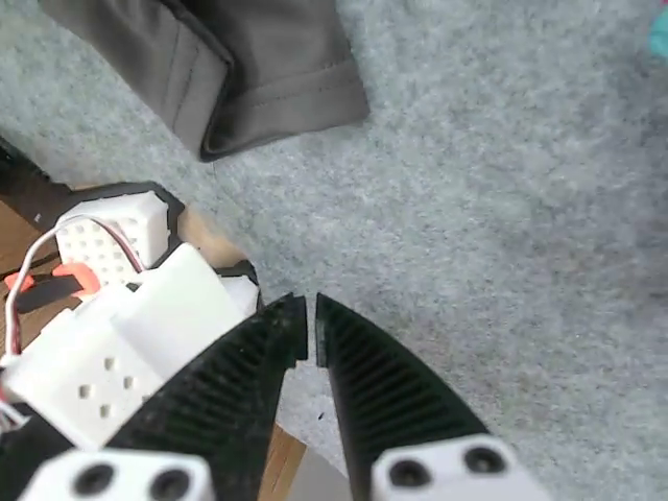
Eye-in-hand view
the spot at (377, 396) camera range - 9.7 cm
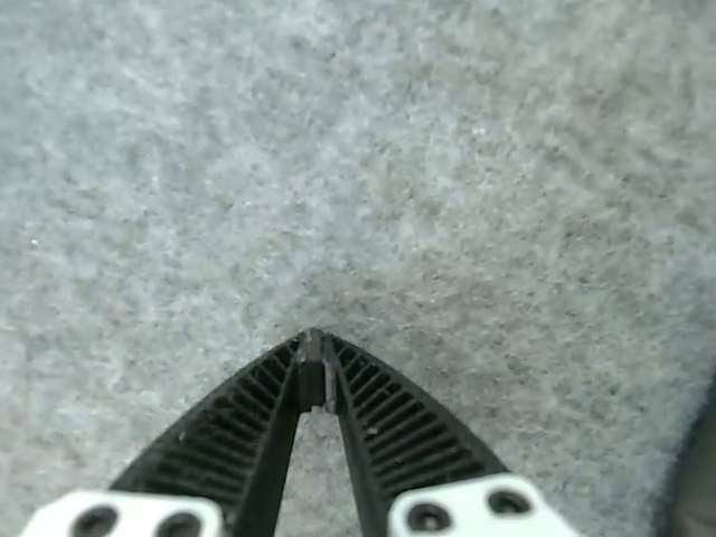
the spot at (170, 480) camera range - 8.0 cm
